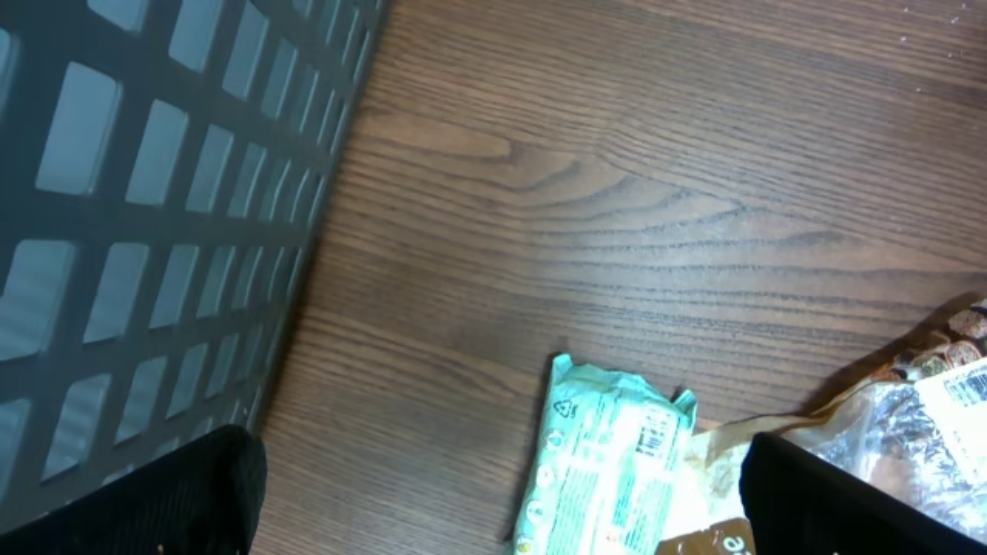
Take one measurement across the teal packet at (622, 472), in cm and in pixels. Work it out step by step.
True span ~ 7.1 cm
Opposite edges: (536, 452), (673, 484)
Span in pixels = sqrt((673 - 536)**2 + (484 - 452)**2) = 141 px
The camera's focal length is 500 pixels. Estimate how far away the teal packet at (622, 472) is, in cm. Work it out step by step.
Depth = focal length * true span / span in pixels = 500 * 7.1 / 141 = 25.2 cm
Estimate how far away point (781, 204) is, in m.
0.271
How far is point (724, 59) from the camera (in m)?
0.272
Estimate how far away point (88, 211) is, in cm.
12.5
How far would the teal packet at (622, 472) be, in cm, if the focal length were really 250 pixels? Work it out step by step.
Depth = focal length * true span / span in pixels = 250 * 7.1 / 141 = 12.6 cm
